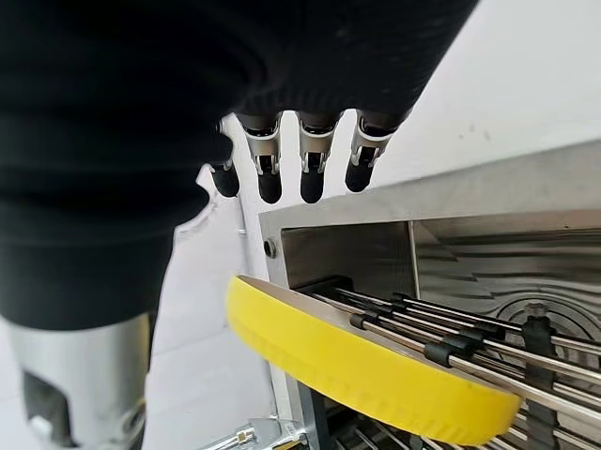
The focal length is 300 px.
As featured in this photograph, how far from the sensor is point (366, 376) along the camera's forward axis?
138 mm

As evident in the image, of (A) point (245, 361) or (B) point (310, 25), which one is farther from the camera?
(A) point (245, 361)

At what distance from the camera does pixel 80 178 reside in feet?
0.148

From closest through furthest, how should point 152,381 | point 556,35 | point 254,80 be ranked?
point 254,80
point 556,35
point 152,381

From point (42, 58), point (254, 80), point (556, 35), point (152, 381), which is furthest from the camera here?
point (152, 381)

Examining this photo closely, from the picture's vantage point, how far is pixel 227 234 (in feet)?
1.530

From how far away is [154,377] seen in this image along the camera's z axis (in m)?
0.429

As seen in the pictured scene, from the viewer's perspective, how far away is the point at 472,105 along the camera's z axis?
0.151 meters

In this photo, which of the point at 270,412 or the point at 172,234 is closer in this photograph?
the point at 172,234

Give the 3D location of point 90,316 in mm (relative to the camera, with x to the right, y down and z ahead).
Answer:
(-35, 14, 53)

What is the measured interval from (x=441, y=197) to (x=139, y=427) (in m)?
0.182

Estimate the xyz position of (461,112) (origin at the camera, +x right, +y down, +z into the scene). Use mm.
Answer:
(92, -68, 157)

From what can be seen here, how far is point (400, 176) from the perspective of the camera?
0.204 m

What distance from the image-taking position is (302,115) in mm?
118

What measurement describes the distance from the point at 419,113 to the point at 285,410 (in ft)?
1.677

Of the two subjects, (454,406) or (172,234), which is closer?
(172,234)

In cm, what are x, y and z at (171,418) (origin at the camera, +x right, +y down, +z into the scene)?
(-17.3, 26.6, 44.2)

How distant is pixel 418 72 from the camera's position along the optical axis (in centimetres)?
7.0

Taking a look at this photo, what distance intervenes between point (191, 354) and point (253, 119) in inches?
16.64

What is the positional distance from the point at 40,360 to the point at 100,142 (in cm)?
4.0

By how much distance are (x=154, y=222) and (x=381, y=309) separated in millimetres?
280

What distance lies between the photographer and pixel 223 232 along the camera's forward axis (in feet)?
1.516

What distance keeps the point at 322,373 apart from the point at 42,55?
14.8 centimetres
